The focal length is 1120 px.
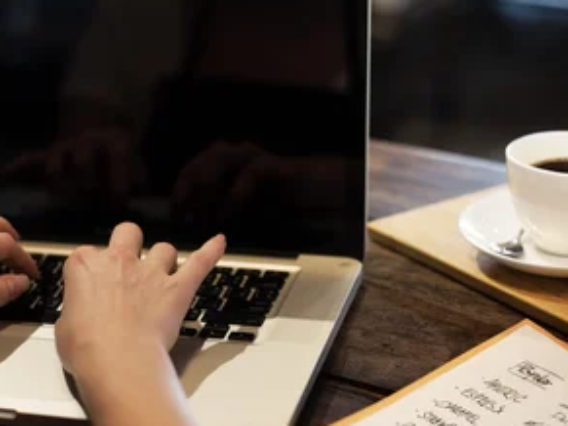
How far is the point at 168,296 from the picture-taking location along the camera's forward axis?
34.2 inches

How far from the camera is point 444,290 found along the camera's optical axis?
3.47ft

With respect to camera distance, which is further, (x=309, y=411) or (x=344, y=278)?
(x=344, y=278)

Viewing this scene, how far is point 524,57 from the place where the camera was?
414cm

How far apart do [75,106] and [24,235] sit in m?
0.14

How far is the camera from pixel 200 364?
0.88m

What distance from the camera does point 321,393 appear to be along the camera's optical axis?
2.91 feet

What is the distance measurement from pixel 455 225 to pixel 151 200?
1.03ft

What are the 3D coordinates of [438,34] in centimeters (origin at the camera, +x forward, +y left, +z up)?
(437, -58, 68)

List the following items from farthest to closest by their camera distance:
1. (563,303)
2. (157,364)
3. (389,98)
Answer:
1. (389,98)
2. (563,303)
3. (157,364)

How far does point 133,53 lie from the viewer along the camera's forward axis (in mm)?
1047

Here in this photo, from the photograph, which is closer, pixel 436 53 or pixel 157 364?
pixel 157 364

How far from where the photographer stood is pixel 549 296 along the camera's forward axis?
101 cm

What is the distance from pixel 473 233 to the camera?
109 centimetres

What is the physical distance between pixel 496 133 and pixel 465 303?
252cm

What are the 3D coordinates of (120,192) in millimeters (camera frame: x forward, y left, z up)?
(1064, 157, 20)

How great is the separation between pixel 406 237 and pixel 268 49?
25cm

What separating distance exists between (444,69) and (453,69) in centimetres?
4

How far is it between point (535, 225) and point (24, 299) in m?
0.47

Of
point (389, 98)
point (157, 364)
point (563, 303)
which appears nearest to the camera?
point (157, 364)

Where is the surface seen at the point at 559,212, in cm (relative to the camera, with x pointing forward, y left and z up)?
(102, -24, 0)

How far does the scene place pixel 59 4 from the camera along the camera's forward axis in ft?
3.45
